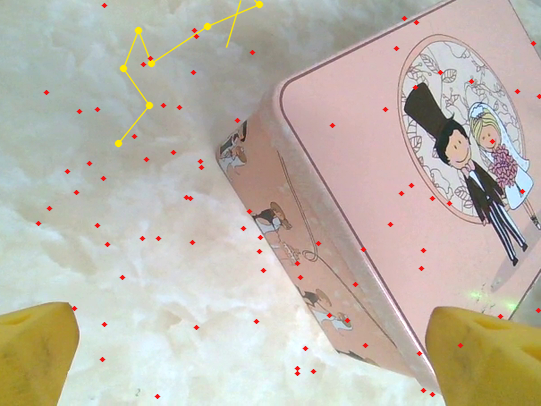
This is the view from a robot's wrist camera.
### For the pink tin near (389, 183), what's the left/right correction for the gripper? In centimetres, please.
Right: 7cm

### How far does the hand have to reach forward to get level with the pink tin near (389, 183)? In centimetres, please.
9cm

